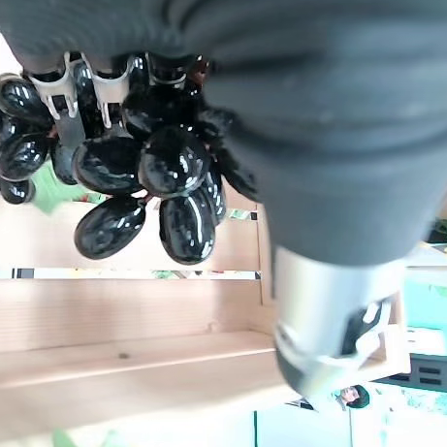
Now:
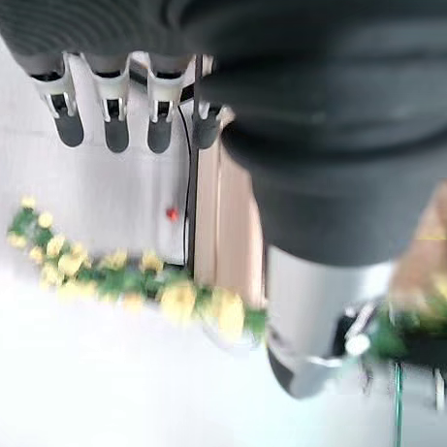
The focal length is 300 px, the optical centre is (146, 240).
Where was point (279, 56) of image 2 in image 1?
on the gripper
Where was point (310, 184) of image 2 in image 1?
on the gripper
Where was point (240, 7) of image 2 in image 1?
on the gripper
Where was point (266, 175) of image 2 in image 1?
on the gripper
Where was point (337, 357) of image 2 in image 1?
on the gripper
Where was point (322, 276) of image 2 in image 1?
on the gripper
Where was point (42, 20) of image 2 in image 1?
on the gripper
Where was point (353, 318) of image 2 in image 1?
on the gripper
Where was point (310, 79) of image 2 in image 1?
on the gripper
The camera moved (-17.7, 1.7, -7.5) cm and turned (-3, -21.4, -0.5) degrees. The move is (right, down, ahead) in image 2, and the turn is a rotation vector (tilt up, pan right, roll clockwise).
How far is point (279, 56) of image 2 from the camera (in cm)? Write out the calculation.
In image 1: it moves with the camera, so can't triangulate
Estimated depth ~ 4.9 cm
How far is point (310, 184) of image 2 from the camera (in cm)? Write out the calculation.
In image 1: it moves with the camera, so can't triangulate
Estimated depth ~ 5.8 cm
